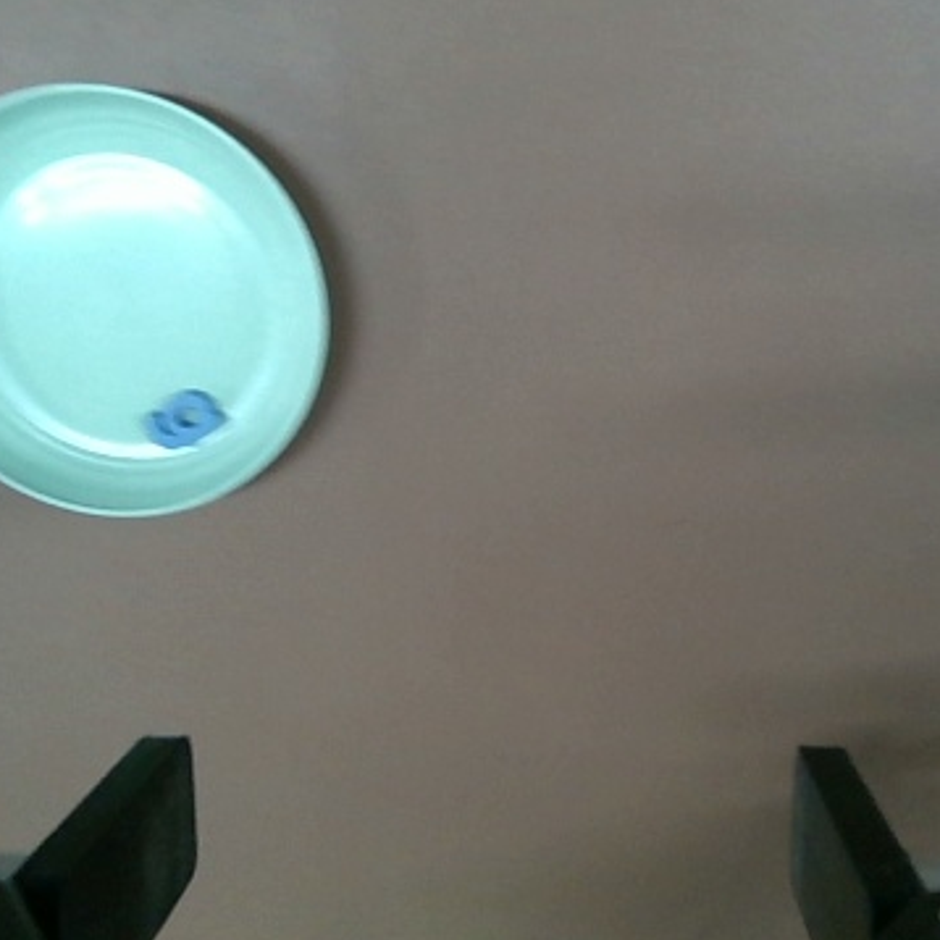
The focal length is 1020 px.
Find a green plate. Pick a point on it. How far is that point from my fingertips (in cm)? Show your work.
Where the fingertips would meet: at (495, 795), depth ≈ 16.4 cm
Green plate: at (106, 308), depth ≈ 48.3 cm
Ahead = object depth - fingertip depth = 48.3 - 16.4 = 31.9 cm
Right of the fingertips ≈ -20.5 cm
Down from the fingertips ≈ -11.1 cm
Total distance = sqrt(ahead^2 + right^2 + down^2) = sqrt(31.9^2 + (-20.5)^2 + (-11.1)^2) = 39.5 cm
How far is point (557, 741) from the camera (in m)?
0.558
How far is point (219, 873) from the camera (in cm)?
57.2
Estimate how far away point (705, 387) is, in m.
0.509
